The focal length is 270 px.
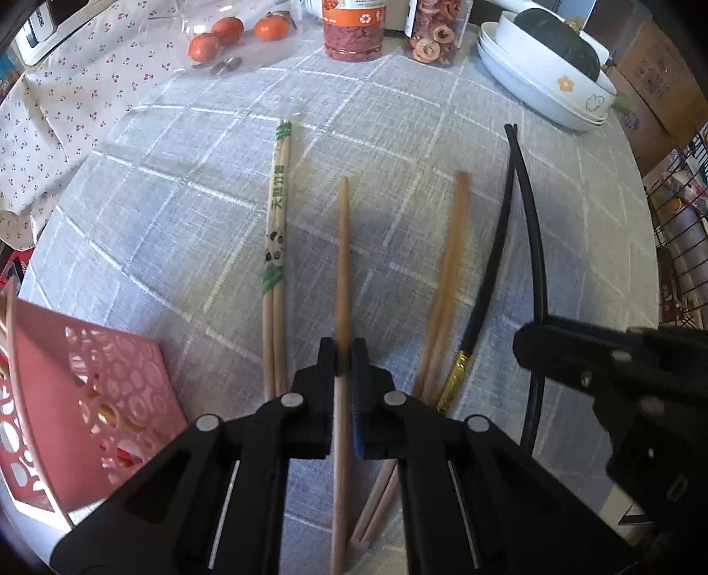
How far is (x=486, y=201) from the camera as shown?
0.485 ft

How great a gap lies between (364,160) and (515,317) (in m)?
0.128

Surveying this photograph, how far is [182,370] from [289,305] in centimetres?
6.9

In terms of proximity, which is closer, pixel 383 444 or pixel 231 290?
pixel 383 444

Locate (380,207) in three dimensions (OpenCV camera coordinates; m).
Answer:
(0.021, -0.039, 0.146)

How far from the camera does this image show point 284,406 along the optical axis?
7.5cm

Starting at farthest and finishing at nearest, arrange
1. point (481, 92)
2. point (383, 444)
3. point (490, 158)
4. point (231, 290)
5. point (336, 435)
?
point (481, 92)
point (490, 158)
point (231, 290)
point (336, 435)
point (383, 444)

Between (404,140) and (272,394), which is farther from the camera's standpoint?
(404,140)

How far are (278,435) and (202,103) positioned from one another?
0.251 metres

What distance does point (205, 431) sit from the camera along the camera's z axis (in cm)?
5.9

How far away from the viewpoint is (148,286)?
5.23 inches

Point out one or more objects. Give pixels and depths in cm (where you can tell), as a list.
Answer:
- plain wooden chopstick (343, 247): 13.9 cm
- floral cloth (66, 110)
- pink perforated basket (110, 389)

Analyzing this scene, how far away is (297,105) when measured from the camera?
171mm

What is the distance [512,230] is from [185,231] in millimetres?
199

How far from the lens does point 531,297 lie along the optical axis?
0.131 m

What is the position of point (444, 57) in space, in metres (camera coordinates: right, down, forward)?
(0.099, -0.216, 0.184)

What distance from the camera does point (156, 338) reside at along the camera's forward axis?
12.5 centimetres

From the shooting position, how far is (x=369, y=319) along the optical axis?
12.9 cm
